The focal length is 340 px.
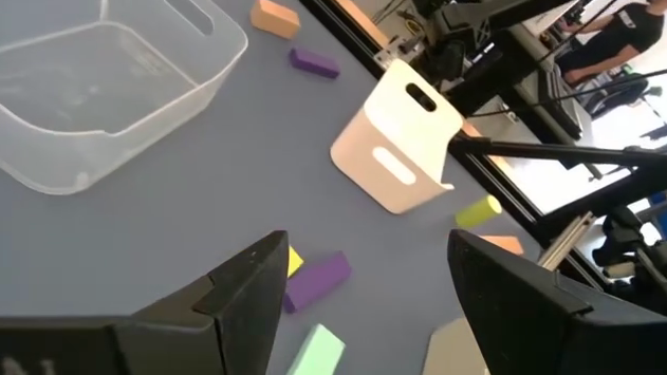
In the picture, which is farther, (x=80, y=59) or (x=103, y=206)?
(x=80, y=59)

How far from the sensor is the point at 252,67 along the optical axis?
1.382 ft

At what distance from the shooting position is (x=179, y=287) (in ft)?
0.81

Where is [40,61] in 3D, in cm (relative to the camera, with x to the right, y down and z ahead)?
(-23.4, -10.0, 27.2)

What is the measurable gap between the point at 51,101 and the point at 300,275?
0.24 metres

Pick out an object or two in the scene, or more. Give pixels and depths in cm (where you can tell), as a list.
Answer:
- teal block [315,351]: 26.1 cm
- purple block [316,281]: 30.2 cm
- yellow block [293,260]

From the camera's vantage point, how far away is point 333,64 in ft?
1.66

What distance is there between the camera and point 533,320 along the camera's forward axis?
6.6cm

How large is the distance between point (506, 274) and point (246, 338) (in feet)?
0.19

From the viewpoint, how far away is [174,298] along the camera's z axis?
0.211 feet

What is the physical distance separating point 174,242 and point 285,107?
0.723 ft

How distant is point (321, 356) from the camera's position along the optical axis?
0.857 feet

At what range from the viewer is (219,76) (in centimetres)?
29.2

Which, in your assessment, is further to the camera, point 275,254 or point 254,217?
point 254,217

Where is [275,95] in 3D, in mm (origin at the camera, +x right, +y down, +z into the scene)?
(-71, -112, 419)

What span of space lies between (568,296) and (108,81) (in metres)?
0.35

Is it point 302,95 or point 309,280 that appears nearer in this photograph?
point 309,280

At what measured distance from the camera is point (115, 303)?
0.719ft
